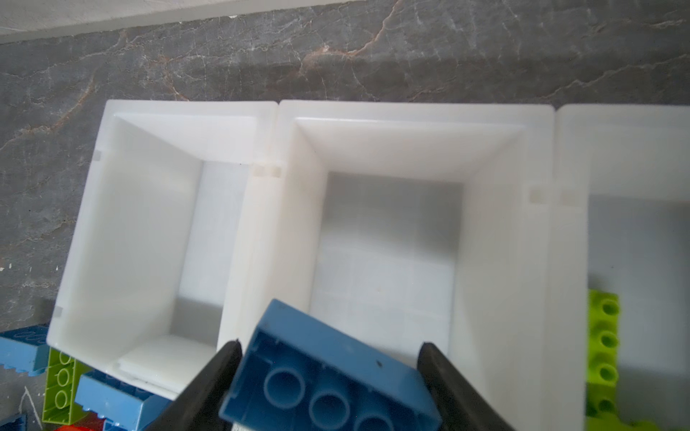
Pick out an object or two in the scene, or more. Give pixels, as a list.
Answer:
- blue brick (333, 376)

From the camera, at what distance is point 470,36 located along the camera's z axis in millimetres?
186

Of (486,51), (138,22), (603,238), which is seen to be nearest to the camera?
(603,238)

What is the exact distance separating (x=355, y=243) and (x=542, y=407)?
118mm

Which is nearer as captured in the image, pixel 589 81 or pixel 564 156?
pixel 564 156

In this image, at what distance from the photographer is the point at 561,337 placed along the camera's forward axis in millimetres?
85

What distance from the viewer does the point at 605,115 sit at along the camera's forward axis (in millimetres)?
91

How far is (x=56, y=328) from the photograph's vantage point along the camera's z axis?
139 mm

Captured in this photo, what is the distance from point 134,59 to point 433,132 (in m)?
0.331

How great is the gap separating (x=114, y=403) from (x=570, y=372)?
27.3cm

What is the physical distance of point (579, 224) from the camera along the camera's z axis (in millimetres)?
88

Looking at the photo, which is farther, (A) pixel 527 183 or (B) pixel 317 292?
(B) pixel 317 292

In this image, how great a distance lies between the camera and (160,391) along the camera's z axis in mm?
164

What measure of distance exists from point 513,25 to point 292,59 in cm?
17.6

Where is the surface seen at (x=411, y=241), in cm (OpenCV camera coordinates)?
(5.7, 1.8, 17.0)

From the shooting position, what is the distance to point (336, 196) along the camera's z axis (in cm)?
18.7

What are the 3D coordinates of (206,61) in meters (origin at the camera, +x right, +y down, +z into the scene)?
(-0.125, -0.144, 0.242)

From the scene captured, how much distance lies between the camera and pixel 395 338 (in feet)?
0.537
